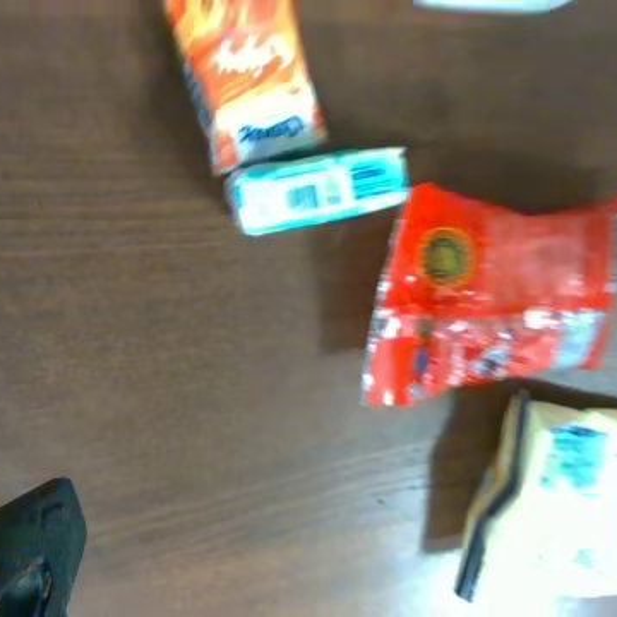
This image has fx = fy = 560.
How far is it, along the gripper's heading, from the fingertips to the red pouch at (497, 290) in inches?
~7.4 inches
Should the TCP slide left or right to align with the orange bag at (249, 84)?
left
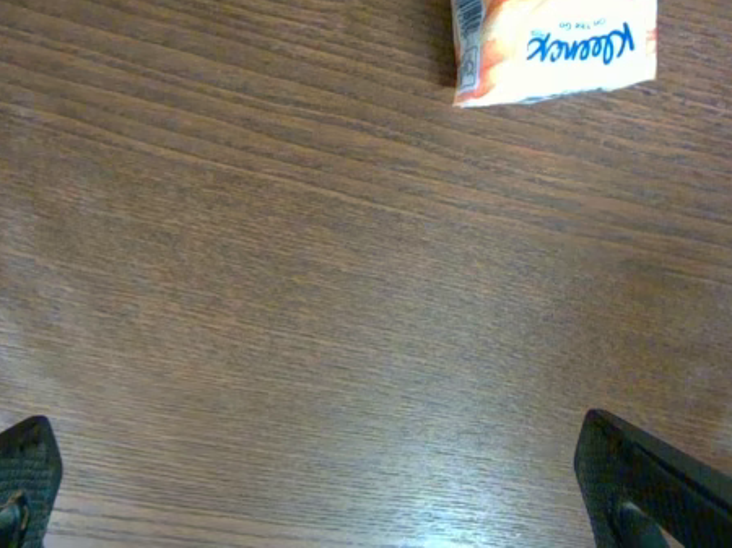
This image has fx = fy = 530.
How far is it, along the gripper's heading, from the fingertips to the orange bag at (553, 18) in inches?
~3.3 inches
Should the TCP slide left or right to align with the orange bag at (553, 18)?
right
